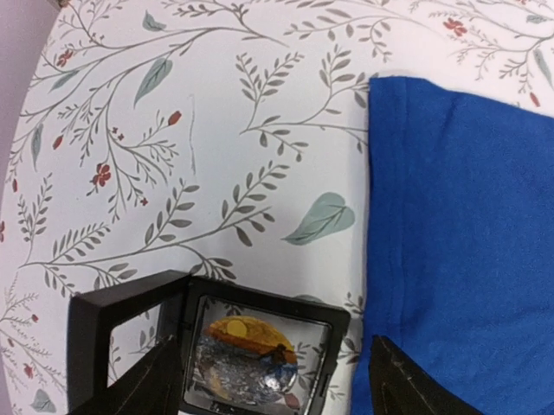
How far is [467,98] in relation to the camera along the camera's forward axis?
125 mm

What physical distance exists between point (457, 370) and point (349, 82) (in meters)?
0.152

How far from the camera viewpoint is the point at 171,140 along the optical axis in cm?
13.9

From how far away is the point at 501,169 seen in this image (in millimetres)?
118

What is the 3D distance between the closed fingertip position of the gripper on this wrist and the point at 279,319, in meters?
0.027

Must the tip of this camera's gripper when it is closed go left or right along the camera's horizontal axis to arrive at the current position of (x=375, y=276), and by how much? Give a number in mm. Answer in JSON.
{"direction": "right", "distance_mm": 43}

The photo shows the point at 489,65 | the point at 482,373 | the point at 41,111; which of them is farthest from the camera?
the point at 41,111

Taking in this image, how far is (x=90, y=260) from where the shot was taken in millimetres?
136

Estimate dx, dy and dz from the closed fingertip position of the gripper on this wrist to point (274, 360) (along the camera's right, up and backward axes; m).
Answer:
(0.000, -0.011, -0.012)

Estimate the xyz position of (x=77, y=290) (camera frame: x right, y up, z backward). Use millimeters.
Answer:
(-109, -49, -134)

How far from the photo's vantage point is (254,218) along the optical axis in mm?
130

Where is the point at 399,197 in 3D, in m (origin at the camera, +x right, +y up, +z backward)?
(0.055, 0.003, -0.122)

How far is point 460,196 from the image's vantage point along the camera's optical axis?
0.390 ft

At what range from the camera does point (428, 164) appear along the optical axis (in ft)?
0.402

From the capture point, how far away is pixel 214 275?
0.422ft

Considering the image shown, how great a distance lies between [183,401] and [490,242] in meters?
0.166

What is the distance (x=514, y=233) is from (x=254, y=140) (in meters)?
0.138

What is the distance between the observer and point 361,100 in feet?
0.432

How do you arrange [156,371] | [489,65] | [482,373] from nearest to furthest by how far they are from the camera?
[156,371] < [482,373] < [489,65]

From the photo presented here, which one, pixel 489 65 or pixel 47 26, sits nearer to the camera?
pixel 489 65

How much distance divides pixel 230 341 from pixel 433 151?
12.2cm

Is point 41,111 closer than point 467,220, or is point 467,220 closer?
point 467,220

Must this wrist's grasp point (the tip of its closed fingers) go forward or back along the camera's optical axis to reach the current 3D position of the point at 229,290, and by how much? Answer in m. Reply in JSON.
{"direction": "forward", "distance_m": 0.024}

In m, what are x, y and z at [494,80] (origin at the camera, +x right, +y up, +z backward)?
(0.126, 0.070, -0.126)

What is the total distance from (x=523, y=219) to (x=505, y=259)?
0.024 m

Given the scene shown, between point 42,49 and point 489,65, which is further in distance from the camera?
point 42,49

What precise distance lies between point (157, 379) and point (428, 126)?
0.149m
